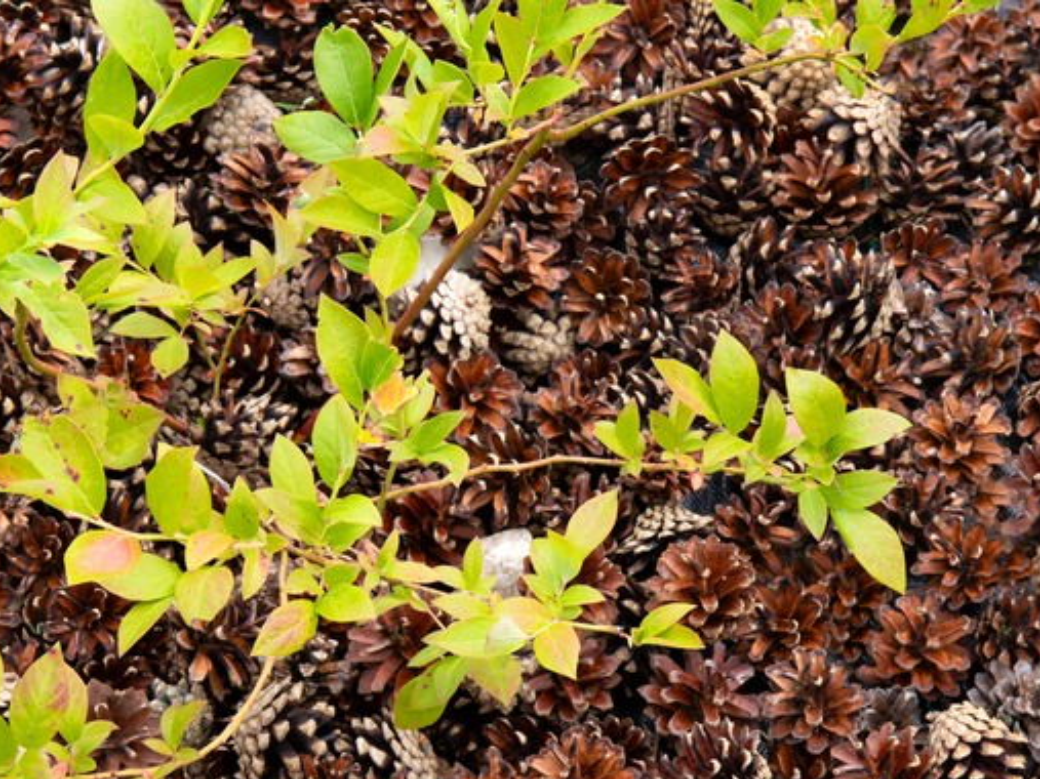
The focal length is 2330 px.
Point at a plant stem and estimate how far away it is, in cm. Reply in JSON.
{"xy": [561, 138], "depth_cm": 92.3}
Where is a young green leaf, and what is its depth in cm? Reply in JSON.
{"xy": [733, 384], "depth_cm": 85.7}
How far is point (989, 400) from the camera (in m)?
1.02
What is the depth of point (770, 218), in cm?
106.2
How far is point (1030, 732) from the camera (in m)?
0.95
